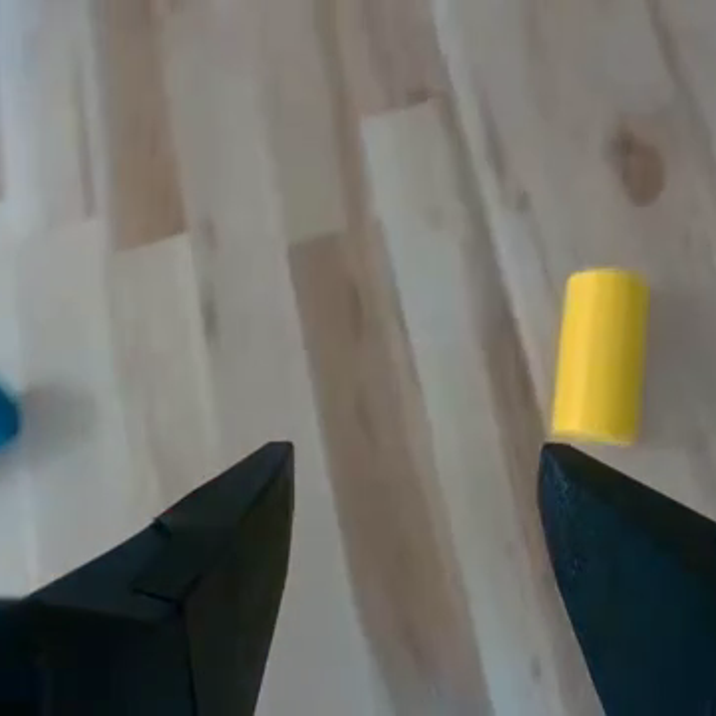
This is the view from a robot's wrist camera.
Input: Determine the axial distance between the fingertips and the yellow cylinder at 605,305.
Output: 12.5 centimetres
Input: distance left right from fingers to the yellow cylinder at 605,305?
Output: 7.3 centimetres to the right
